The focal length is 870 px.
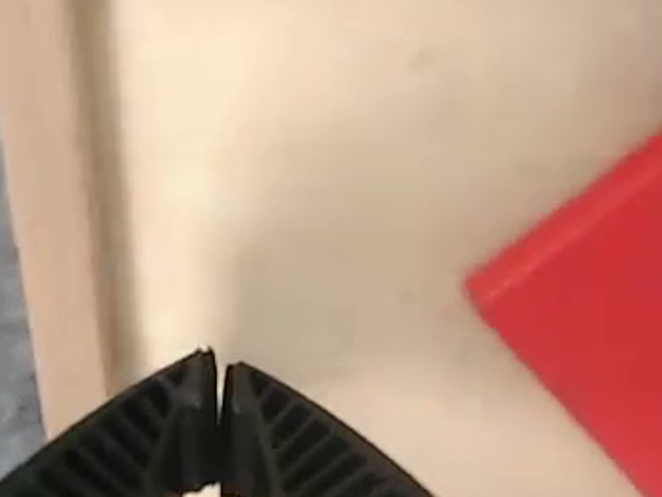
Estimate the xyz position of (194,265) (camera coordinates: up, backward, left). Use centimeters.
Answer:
(-0.3, -12.7, 2.0)

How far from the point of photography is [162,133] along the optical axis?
0.12 metres

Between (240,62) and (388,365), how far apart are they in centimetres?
5.2

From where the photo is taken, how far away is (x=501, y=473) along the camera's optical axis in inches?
5.70

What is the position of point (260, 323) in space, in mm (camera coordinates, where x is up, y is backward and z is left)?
(-11, -132, 11)

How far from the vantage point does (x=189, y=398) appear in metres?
0.11

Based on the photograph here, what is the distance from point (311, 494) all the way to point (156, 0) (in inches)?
2.56

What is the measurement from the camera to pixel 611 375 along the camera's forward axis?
0.441 feet

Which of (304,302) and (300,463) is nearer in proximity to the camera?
(300,463)

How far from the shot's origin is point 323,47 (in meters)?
0.12

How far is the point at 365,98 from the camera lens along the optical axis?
11.9 cm

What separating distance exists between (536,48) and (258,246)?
47mm

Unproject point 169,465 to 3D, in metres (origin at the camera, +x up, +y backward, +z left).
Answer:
(-0.026, -0.105, 0.020)

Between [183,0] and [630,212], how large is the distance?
67mm

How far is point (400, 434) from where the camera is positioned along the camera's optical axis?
142mm

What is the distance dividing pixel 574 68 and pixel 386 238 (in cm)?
3.4

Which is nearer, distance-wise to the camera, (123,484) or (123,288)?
(123,484)

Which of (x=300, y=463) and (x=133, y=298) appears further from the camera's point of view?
(x=133, y=298)

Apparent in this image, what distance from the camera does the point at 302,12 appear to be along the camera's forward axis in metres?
0.12

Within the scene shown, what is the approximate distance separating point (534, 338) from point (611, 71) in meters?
0.04

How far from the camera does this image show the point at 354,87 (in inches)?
4.67
